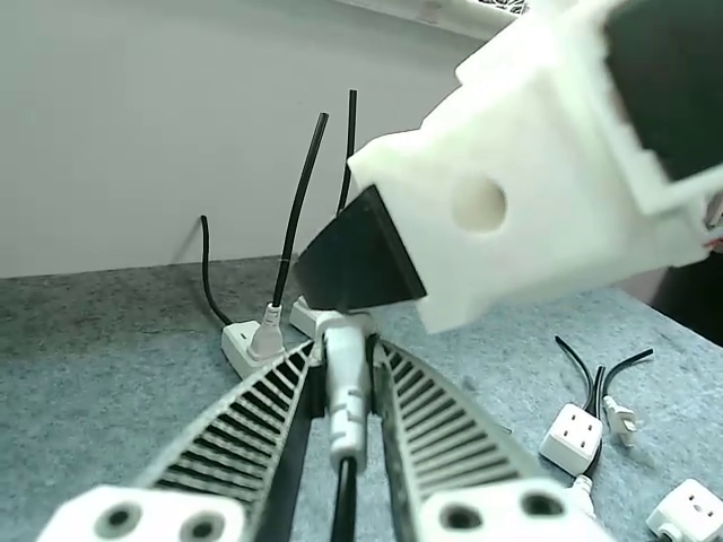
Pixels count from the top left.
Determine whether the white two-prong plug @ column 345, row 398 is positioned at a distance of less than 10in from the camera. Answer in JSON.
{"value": true}
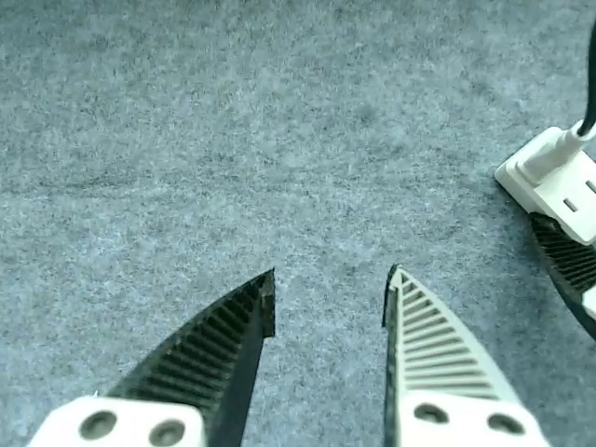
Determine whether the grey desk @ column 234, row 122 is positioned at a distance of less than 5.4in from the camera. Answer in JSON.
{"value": false}
